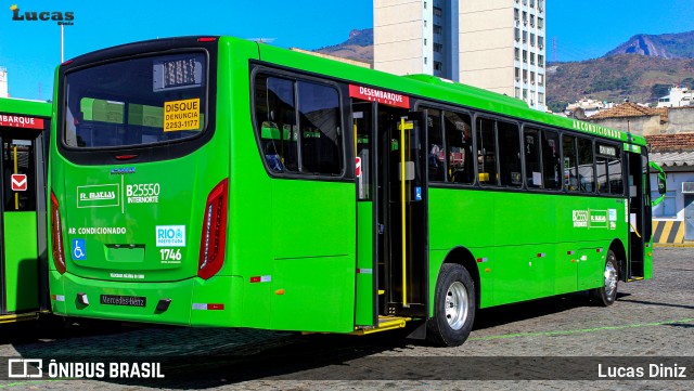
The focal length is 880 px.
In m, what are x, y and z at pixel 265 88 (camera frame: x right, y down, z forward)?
(-0.78, -1.02, 8.35)

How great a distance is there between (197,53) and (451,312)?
488 centimetres

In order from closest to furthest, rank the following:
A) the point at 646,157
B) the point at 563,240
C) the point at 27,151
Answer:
the point at 27,151 → the point at 563,240 → the point at 646,157

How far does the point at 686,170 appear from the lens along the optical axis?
39.0 metres

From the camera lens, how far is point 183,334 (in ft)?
40.5

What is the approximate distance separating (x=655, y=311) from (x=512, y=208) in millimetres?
4101

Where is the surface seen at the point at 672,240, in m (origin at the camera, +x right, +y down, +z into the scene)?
(14.14, 1.98, 38.16)

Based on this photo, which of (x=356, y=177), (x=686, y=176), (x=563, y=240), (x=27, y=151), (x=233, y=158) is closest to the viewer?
(x=233, y=158)

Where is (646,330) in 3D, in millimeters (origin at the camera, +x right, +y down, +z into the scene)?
(4238, 1916, 12430)

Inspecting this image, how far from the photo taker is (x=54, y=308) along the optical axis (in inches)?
356

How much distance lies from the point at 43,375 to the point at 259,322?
271 cm

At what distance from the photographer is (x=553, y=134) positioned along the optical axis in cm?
1396

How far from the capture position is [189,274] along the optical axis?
7.95 meters

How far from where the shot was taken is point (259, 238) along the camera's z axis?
26.4 ft

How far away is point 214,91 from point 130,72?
118cm

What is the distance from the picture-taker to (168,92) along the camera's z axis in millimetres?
8297

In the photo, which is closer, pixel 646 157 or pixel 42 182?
pixel 42 182

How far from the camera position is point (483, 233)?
1177 centimetres

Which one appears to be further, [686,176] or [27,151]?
[686,176]

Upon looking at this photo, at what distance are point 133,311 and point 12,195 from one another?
3.70m

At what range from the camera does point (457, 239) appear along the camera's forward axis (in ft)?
36.5

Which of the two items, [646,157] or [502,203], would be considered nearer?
[502,203]

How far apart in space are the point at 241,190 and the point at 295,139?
974 mm
